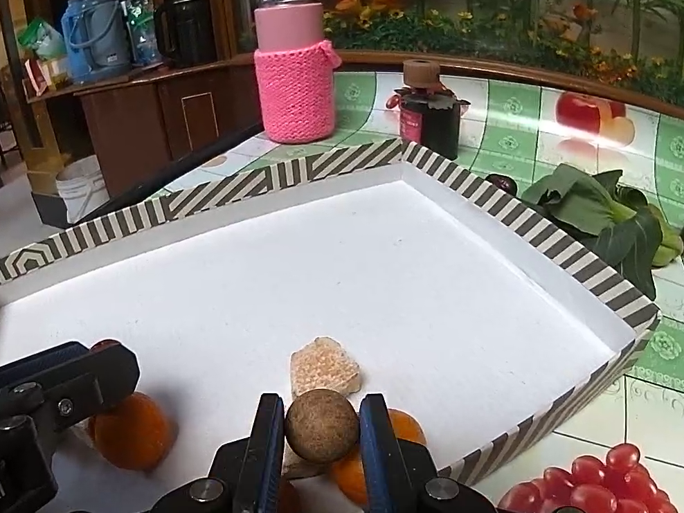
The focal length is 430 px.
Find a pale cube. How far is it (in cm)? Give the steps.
Location: (323, 369)
Edges: (289, 368), (359, 365)
Size in the image = sqrt((359 - 289)**2 + (368 - 365)**2) = 70 px
Real size ~ 2.8 cm
Distance = focal length * real size / size in the image = 430 * 2.8 / 70 = 17.2 cm
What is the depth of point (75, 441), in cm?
16.4
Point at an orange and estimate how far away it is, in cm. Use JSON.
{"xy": [133, 432], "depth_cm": 14.2}
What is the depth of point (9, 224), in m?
2.176
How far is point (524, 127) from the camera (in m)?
0.389
